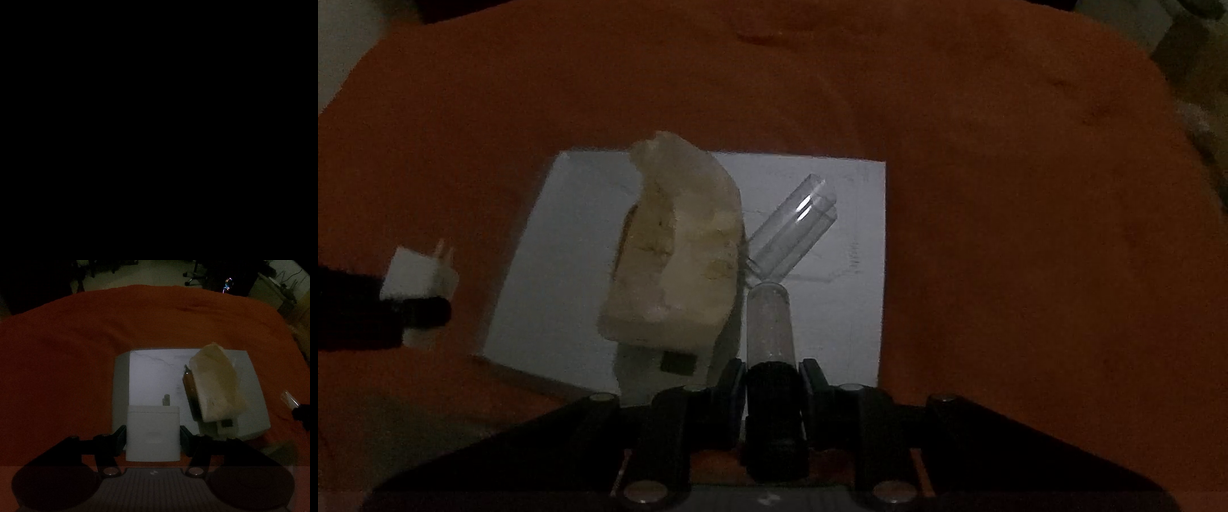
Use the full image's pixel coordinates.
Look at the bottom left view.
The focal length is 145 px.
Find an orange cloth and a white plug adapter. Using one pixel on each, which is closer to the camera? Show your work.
Orange cloth: at (77, 357), depth ≈ 34.6 cm
White plug adapter: at (153, 440), depth ≈ 12.5 cm
Depths: 12.5 < 34.6
Closer: white plug adapter
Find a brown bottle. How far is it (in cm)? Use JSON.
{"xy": [190, 388], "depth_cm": 29.8}
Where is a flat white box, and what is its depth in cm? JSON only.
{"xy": [147, 376], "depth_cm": 32.0}
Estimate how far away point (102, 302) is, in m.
0.44
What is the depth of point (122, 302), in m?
0.44
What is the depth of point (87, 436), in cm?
27.7
